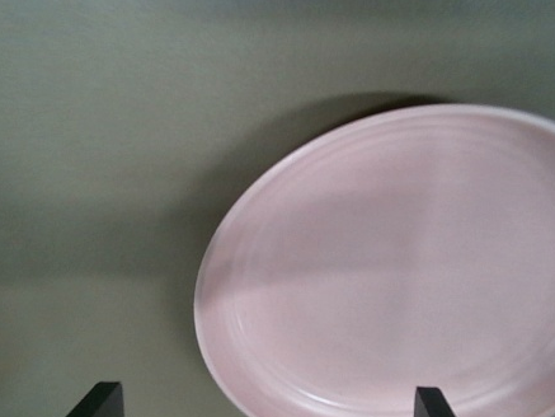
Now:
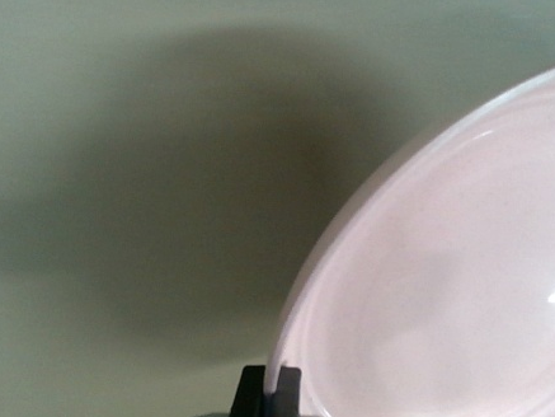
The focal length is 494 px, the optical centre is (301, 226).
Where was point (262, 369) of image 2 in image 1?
on the gripper
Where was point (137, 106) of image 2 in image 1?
out of view
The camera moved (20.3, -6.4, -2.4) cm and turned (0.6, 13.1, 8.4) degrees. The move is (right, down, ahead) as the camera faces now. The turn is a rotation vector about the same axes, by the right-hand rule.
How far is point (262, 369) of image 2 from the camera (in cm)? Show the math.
Match in image 1: it moves with the camera, so can't triangulate
Estimated depth ≈ 15.8 cm
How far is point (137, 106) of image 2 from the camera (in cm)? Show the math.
Match in image 1: out of view, so can't triangulate
Estimated depth ≈ 23.0 cm
